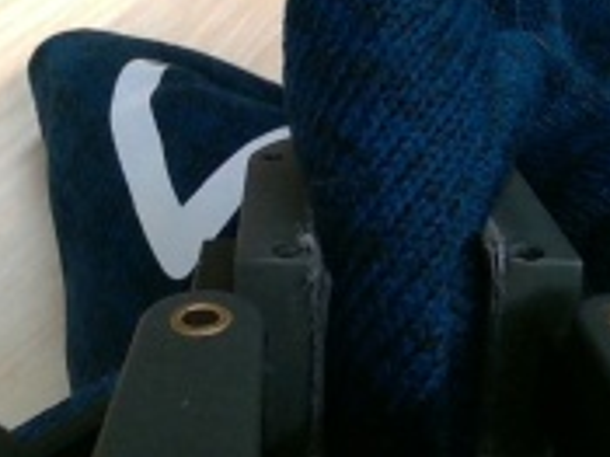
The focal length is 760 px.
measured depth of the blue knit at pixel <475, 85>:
83 millimeters
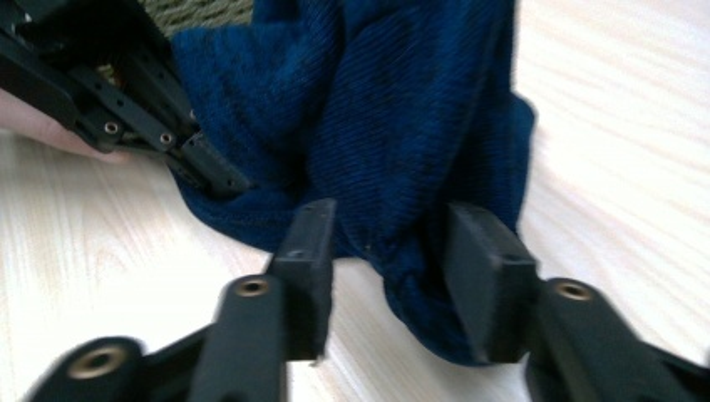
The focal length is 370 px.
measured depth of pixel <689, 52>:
250 millimeters
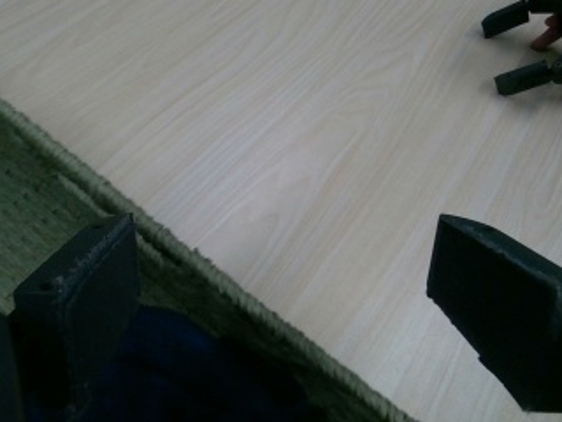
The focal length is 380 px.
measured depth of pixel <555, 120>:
383 millimeters
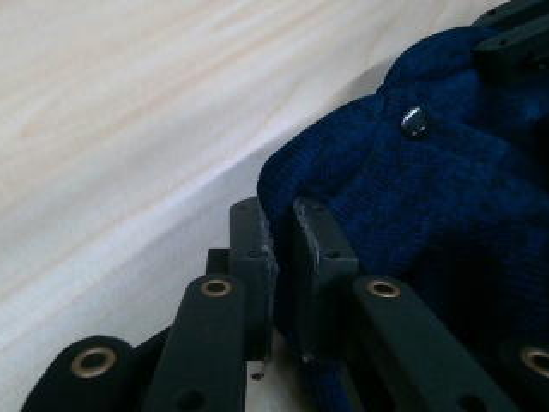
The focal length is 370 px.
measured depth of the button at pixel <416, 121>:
143 millimeters
